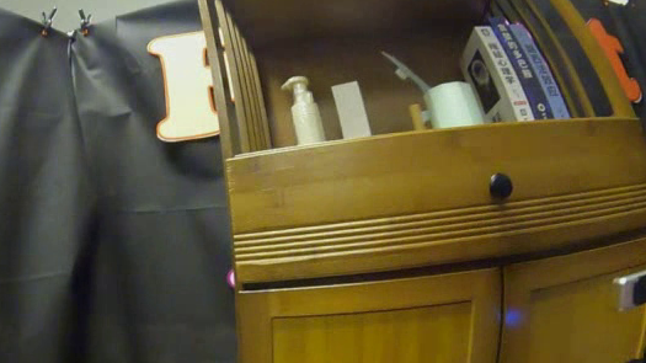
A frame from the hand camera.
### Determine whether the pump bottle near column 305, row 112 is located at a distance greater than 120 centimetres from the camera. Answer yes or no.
no

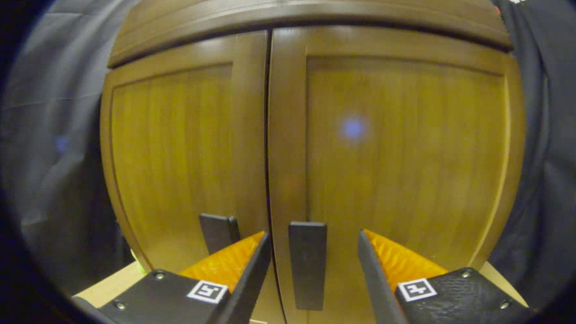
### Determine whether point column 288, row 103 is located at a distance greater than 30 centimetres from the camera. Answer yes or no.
no

